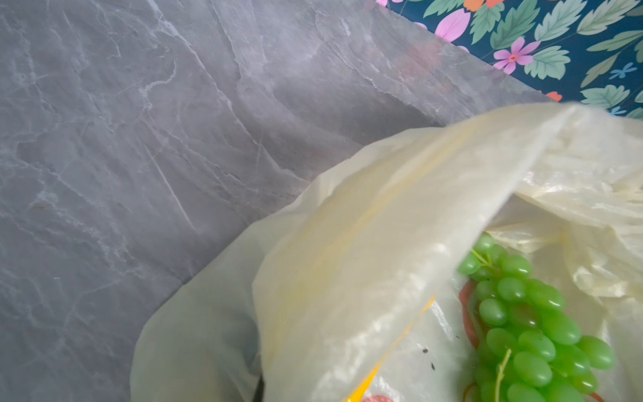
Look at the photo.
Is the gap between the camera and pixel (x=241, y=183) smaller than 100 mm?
No
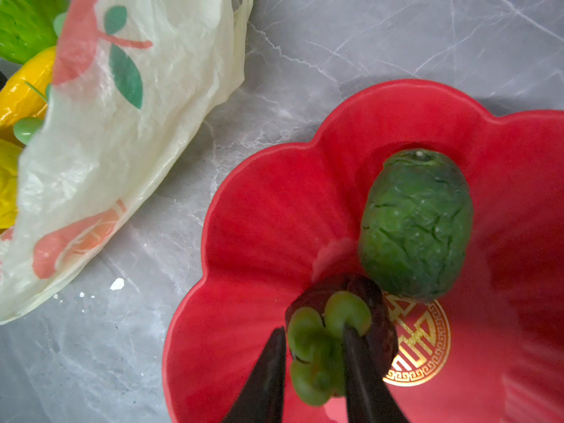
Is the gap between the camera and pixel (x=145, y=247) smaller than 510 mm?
Yes
